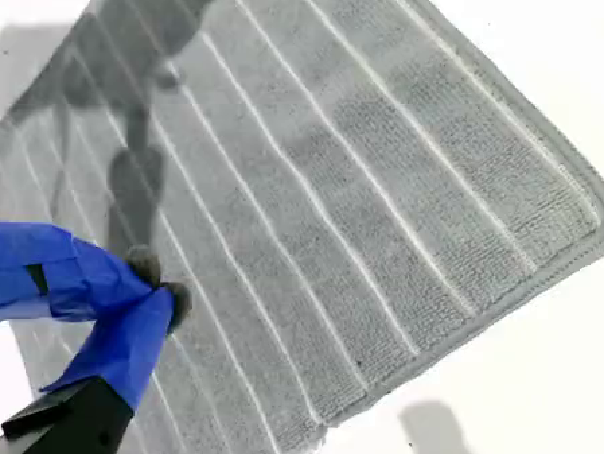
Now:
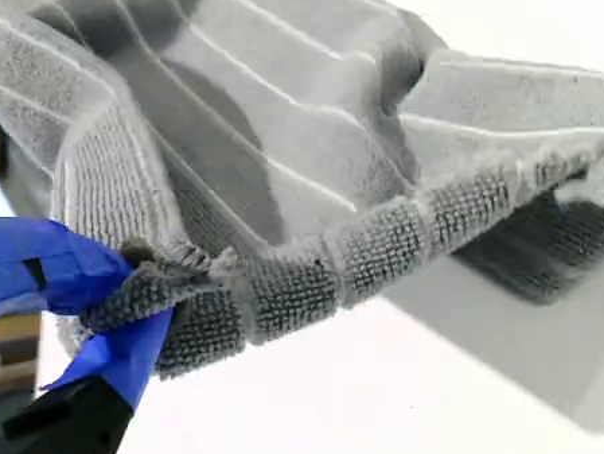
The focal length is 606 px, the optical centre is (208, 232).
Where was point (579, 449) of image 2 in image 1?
out of view
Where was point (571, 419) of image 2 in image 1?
out of view
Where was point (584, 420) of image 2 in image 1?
out of view
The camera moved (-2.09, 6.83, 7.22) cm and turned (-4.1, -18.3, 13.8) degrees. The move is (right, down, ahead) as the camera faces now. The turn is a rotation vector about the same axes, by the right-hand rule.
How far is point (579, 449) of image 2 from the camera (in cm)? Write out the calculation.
Match in image 1: out of view, so can't triangulate
Estimated depth ≈ 20.8 cm
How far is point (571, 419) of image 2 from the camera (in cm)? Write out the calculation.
Match in image 1: out of view, so can't triangulate
Estimated depth ≈ 20.9 cm
